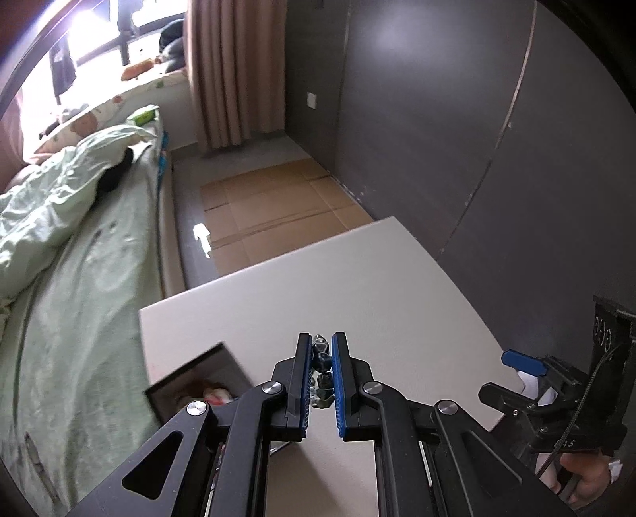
1. the point at (x=427, y=414) further than 30 mm from cam
Yes or no?
yes
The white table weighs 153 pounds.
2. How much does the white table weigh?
153 pounds
3. What is the depth value of the box at (x=196, y=378) in mm? No need to be exact. Leave out the unit.
208
4. Need to know how much deeper the dark grey wall at (x=456, y=119) is than the point at (x=358, y=373). Use mm. No need to be exact. Leave out the unit.
393
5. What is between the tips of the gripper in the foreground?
A shiny, dark silvery beaded object
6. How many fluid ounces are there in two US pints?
There are 32 US fluid ounces in two US pints.
7. In terms of distance from the camera, by what margin does the point at (x=270, y=168) exceed the point at (x=409, y=304) in mm? No need to be exact. Leave out the unit.
938
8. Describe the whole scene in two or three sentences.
A black gripper reaches over a white table in a bedroom, with a second black device held by a hand on the right. A bed with pale green bedding is on the left, near a bright window with a curtain. Dark grey panels line the right side of the room.
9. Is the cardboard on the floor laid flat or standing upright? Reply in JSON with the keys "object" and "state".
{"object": "cardboard", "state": "laid flat"}
